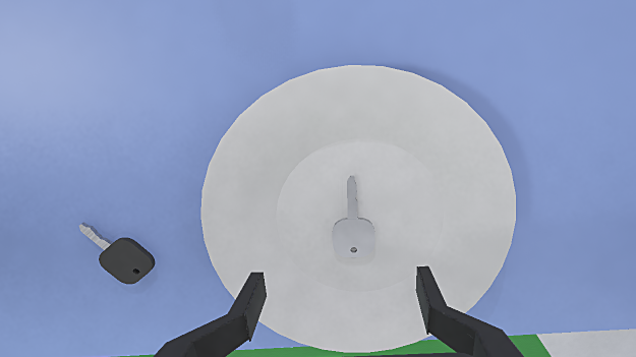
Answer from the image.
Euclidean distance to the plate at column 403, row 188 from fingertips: 2.6 inches.
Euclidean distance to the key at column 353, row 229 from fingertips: 1.7 inches.
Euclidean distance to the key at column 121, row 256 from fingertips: 5.6 inches.
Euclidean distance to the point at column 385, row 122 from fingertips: 3.4 inches.
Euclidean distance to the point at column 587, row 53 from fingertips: 7.0 inches.
